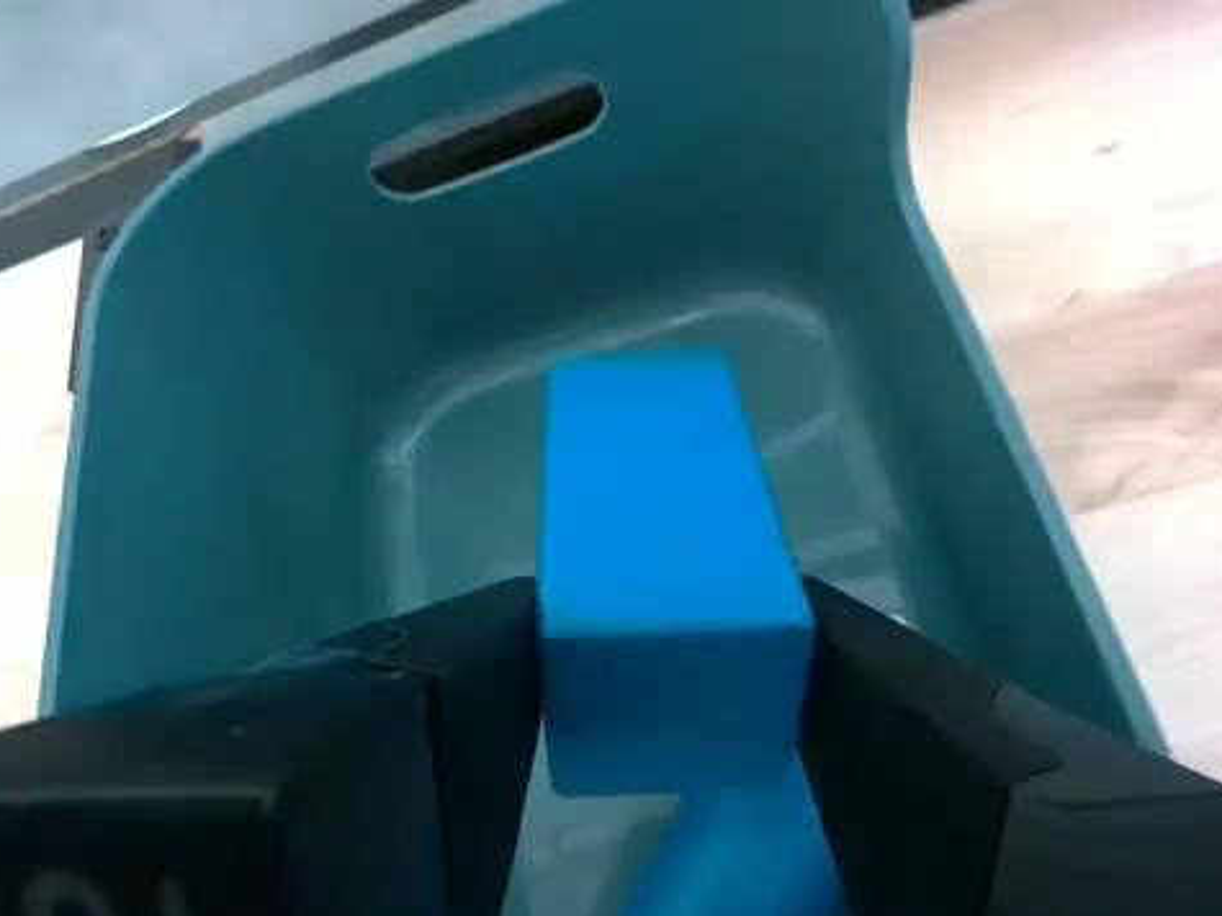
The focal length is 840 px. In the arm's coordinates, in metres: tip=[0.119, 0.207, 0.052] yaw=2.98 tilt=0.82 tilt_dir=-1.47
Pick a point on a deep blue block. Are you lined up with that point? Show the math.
Deep blue block: pixel (662, 551)
Spot straight below the gripper: (661, 617)
Gap right in the image ≈ 0.004 m
Gap up in the image ≈ 0.003 m
Image right, in the arm's axes = (cos(yaw), sin(yaw)) = (cos(2.98), sin(2.98)) = (-0.987, 0.161)
Image up, in the arm's axes = (-sin(yaw), cos(yaw)) = (-0.161, -0.987)
Move = gap right × image right + gap up × image up = 0.004 × (-0.987, 0.161) + 0.003 × (-0.161, -0.987) = (-0.004, -0.002) m
New position = tip + move = (0.119, 0.207) + (-0.004, -0.002) = (0.115, 0.205) m
Distance to move = √((-0.004)² + (-0.002)²) = 0.004 m
Lined up (within 0.02 m)? 0.004 < 0.02, so yes
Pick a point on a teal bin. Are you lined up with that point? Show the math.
Teal bin: pixel (271, 387)
Spot straight below the gripper: (661, 617)
Gap right in the image ≈ -0.087 m
Gap up in the image ≈ 0.063 m
Image right, in the arm's axes = (cos(yaw), sin(yaw)) = (cos(2.98), sin(2.98)) = (-0.987, 0.161)
Image up, in the arm's axes = (-sin(yaw), cos(yaw)) = (-0.161, -0.987)
Move = gap right × image right + gap up × image up = -0.087 × (-0.987, 0.161) + 0.063 × (-0.161, -0.987) = (0.076, -0.076) m
New position = tip + move = (0.119, 0.207) + (0.076, -0.076) = (0.195, 0.131) m
Distance to move = √(0.076² + (-0.076)²) = 0.107 m
Lined up (within 0.02 m)? 0.107 ≥ 0.02, so no
